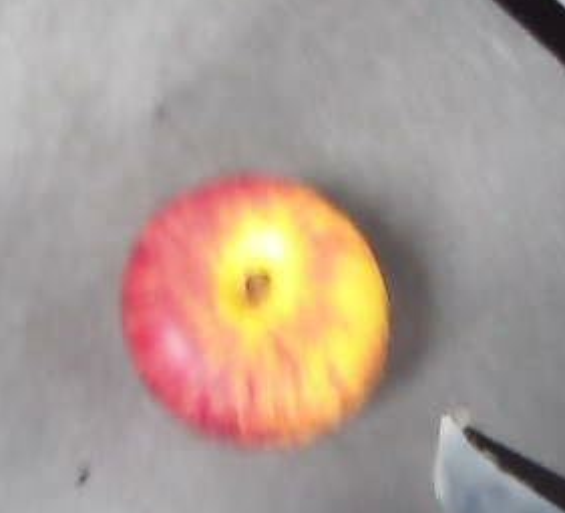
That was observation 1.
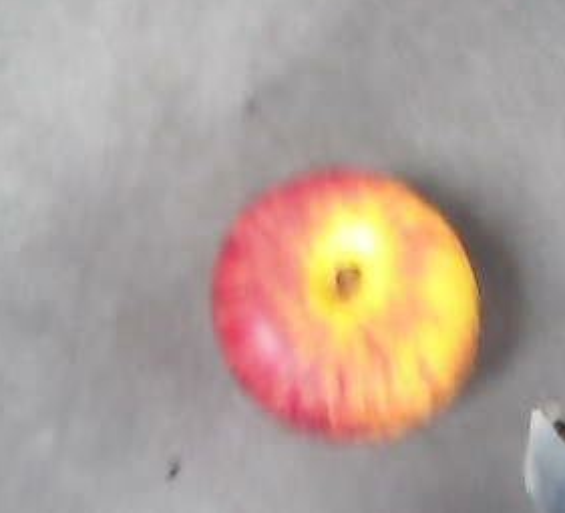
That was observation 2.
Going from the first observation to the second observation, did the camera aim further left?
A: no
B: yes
B: yes
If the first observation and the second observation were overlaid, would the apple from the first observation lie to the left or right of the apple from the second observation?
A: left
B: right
A: left
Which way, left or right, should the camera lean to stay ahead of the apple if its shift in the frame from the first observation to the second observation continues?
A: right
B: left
A: right
